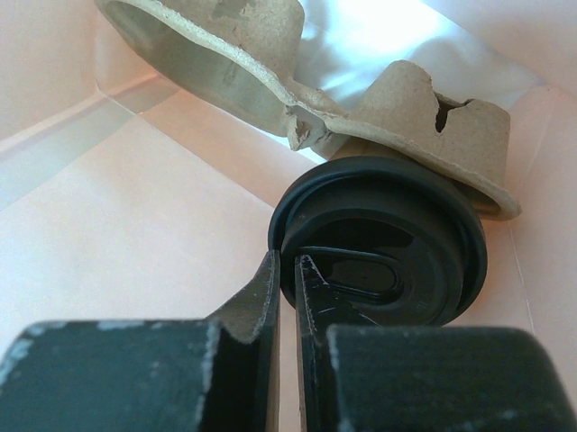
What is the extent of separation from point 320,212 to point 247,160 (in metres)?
0.13

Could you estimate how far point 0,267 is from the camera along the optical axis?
28.5cm

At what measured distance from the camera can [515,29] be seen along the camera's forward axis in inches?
7.07

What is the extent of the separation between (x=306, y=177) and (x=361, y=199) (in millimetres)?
23

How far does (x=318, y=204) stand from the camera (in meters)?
0.14

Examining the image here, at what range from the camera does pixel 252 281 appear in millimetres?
106

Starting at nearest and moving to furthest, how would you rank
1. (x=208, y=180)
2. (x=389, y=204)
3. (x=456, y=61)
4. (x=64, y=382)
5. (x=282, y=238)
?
(x=64, y=382) < (x=389, y=204) < (x=282, y=238) < (x=456, y=61) < (x=208, y=180)

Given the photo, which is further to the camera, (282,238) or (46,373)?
(282,238)

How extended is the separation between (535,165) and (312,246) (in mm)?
159

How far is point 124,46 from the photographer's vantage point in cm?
22.6

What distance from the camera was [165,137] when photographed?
254mm

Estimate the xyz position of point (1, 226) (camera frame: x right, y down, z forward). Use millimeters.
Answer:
(-247, 7, 296)

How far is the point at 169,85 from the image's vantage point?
23.3 cm

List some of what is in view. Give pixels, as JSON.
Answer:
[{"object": "pulp cup carrier", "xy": [270, 63]}]

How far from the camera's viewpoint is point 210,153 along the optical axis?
0.25 metres

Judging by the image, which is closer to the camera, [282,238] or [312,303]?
[312,303]

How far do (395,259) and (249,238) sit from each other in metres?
0.16

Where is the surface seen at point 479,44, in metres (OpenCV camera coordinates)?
(0.100, -0.093, 0.187)
